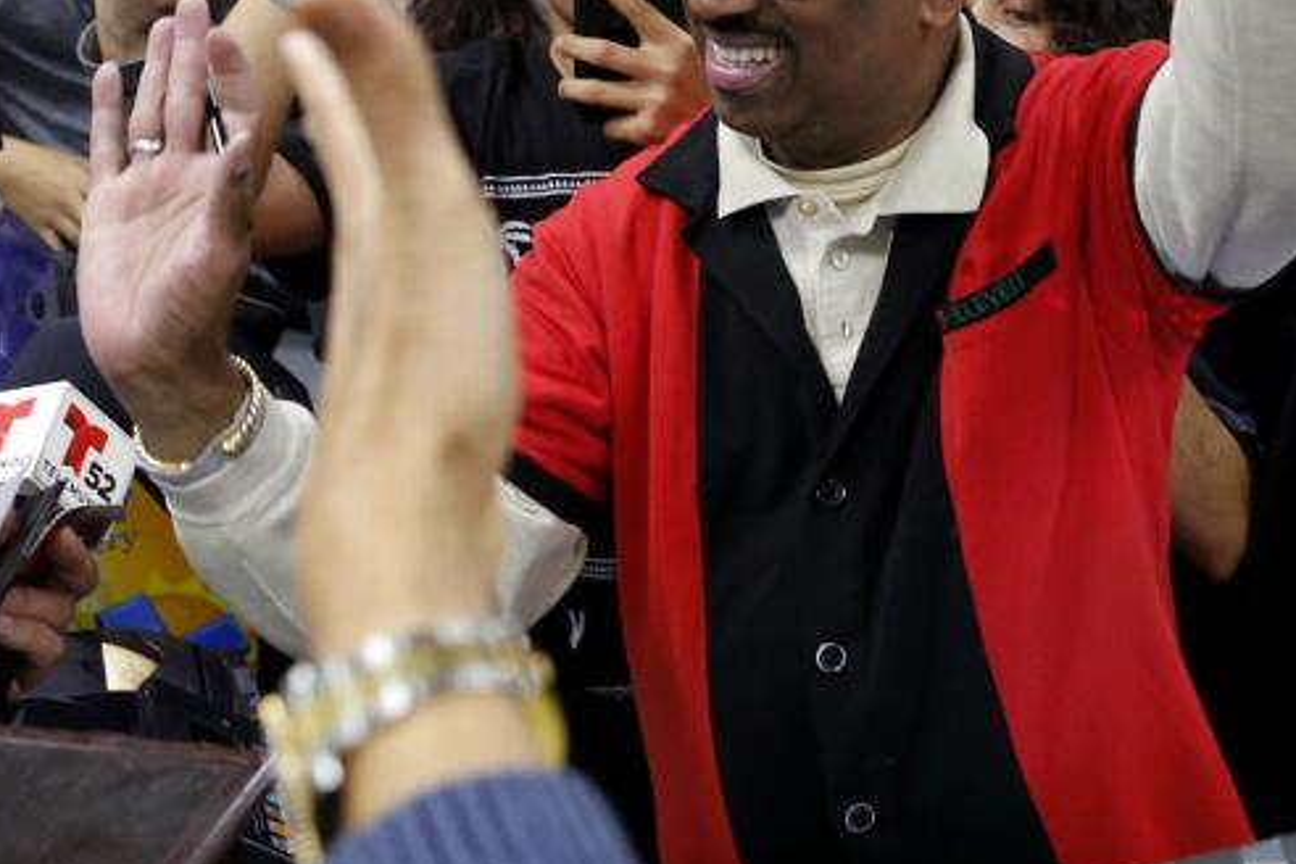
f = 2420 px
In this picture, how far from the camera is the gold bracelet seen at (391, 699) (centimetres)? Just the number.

52.6

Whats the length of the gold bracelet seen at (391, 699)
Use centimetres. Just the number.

6.2

